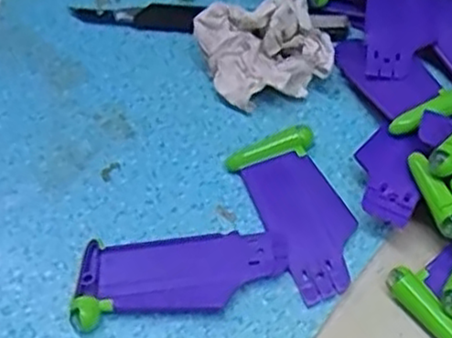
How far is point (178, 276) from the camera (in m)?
0.311
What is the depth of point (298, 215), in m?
0.330
